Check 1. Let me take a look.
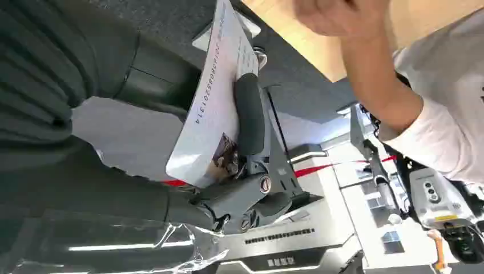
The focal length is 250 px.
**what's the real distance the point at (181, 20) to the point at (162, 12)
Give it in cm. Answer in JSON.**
{"estimate_cm": 11}

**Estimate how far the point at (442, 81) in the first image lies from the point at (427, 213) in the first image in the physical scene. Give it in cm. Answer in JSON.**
{"estimate_cm": 138}

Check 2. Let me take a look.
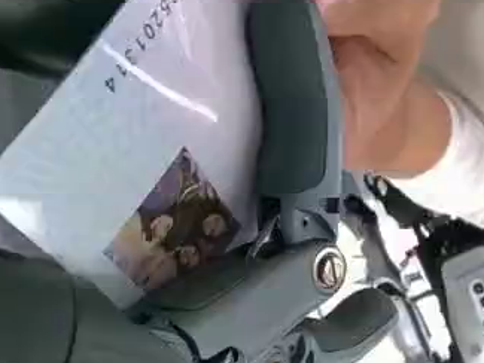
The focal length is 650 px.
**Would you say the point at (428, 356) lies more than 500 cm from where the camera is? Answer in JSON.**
{"estimate": false}

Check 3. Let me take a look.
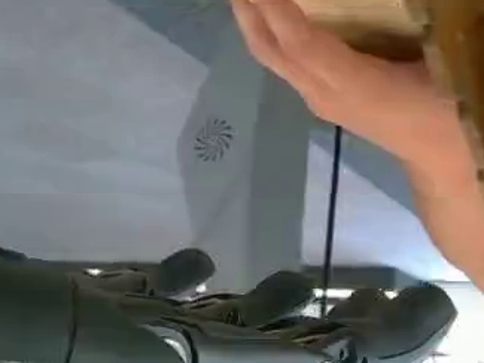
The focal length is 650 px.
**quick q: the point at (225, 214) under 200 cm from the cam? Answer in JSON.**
{"estimate": true}

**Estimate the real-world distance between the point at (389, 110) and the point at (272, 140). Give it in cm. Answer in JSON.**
{"estimate_cm": 94}

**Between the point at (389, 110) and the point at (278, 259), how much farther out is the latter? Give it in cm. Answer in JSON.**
{"estimate_cm": 90}

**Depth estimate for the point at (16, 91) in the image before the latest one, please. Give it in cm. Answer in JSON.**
{"estimate_cm": 124}

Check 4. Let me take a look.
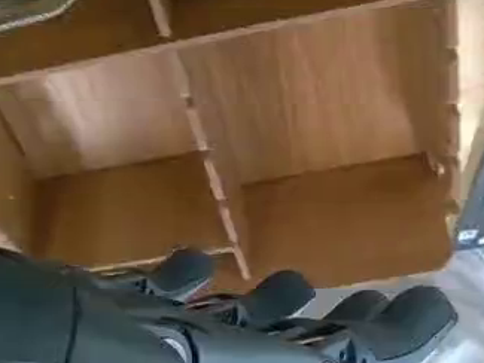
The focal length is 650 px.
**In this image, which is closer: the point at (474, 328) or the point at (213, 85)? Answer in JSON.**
{"estimate": "point at (213, 85)"}

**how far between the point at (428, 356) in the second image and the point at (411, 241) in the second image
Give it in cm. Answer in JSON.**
{"estimate_cm": 37}

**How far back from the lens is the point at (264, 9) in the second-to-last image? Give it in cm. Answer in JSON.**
{"estimate_cm": 31}

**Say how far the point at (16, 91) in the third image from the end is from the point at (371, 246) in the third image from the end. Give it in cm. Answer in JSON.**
{"estimate_cm": 133}

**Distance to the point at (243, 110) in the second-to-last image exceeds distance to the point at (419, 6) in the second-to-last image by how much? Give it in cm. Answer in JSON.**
{"estimate_cm": 113}

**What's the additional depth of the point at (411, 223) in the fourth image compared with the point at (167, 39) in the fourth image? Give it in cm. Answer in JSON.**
{"estimate_cm": 8}

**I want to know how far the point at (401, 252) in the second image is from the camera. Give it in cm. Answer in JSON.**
{"estimate_cm": 219}

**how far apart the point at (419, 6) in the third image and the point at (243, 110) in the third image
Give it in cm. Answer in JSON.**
{"estimate_cm": 113}

